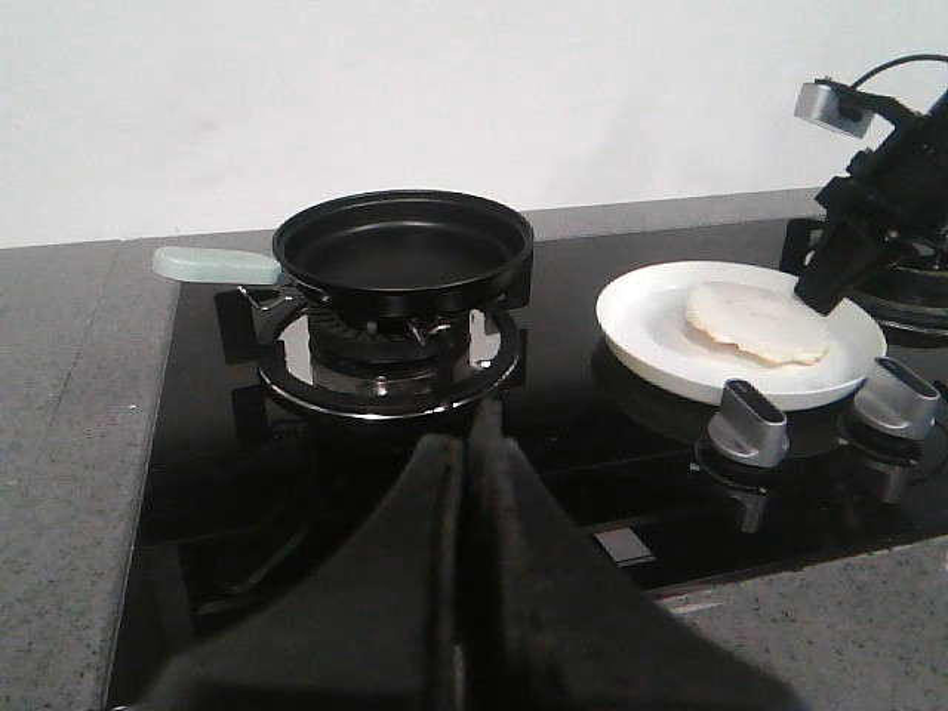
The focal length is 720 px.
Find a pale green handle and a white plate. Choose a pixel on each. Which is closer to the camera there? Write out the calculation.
Pale green handle: pixel (193, 265), depth ≈ 36.2 cm
White plate: pixel (640, 310), depth ≈ 54.8 cm
Compare the depths: 36.2 < 54.8
Closer to the camera: pale green handle
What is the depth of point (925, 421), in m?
0.404
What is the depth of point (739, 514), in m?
0.366
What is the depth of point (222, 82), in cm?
65.0
